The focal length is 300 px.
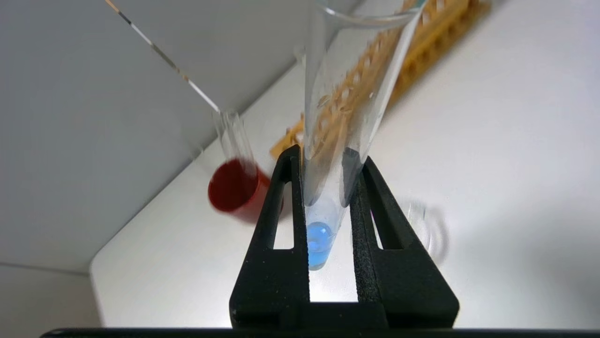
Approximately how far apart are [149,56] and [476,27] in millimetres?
498

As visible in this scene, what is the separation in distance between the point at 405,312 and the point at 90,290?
0.770m

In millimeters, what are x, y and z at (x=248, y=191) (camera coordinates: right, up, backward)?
(-72, -37, -450)

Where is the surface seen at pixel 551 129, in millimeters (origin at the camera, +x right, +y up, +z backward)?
(313, 46, -368)

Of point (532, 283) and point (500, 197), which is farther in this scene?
point (500, 197)

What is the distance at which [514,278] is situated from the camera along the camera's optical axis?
1.046 ft

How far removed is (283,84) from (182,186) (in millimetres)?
272

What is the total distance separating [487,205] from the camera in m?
0.359

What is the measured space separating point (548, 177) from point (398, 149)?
0.175m

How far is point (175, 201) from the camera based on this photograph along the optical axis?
1.832ft

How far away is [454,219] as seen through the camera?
0.367 meters

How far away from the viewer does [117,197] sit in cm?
53.8

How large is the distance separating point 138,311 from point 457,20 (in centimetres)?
68.8

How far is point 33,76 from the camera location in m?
0.363

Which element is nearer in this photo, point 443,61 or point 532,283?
point 532,283

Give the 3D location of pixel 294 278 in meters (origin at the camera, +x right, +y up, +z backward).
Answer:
(-0.001, -0.027, -0.074)

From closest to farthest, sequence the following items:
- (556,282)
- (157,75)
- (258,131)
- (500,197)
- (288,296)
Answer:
(288,296) < (556,282) < (500,197) < (157,75) < (258,131)

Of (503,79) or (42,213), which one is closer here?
(503,79)

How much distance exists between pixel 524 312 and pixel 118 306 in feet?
1.899

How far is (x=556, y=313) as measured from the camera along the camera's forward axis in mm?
294

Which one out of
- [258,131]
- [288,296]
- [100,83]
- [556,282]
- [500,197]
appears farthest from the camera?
[258,131]

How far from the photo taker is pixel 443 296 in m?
0.067

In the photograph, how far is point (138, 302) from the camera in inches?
19.55
